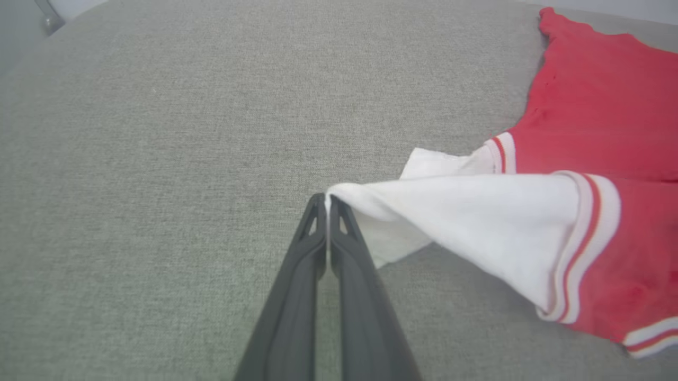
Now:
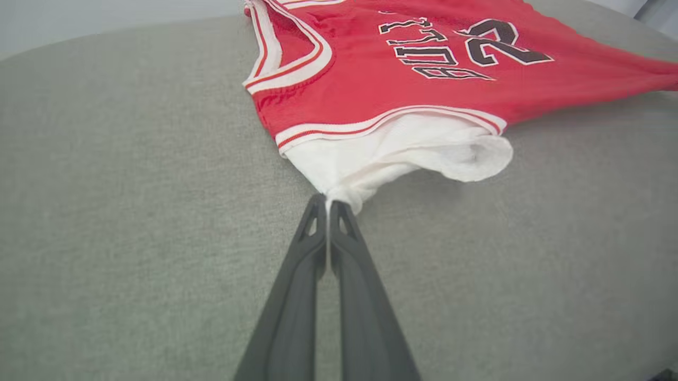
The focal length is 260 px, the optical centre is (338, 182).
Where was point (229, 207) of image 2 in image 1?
[326, 174]
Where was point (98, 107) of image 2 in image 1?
[201, 52]
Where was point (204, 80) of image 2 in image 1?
[307, 44]
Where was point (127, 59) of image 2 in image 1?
[231, 14]
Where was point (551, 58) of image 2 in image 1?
out of view
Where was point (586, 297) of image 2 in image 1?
out of view
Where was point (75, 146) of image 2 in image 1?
[177, 85]
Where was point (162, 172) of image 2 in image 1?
[261, 126]
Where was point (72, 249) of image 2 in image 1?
[163, 182]
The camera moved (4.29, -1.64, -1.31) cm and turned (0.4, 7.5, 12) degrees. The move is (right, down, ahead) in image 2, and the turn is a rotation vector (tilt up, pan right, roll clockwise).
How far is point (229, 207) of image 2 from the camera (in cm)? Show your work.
Same point in image 1: (326, 174)
Lens distortion: small
With the camera's turn undone = (326, 174) rotated by (-0.4, -7.5, -12) degrees = (291, 182)
Parallax in x = 291 − 229 = 62 px
Pixels from centre = 291 − 338 = -47 px
Depth = (focal length × move right − pixels from centre × move ahead) / parallax = (260 × 4.29 − (-47) × (-1.31)) / 62 = (1115.4 − 61.57) / 62 = 1053.83 / 62 = 17.0 cm
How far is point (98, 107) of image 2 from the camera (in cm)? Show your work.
Same point in image 1: (201, 52)
Lens distortion: too large to triangulate
Depth by eye ≈ 22.2 cm
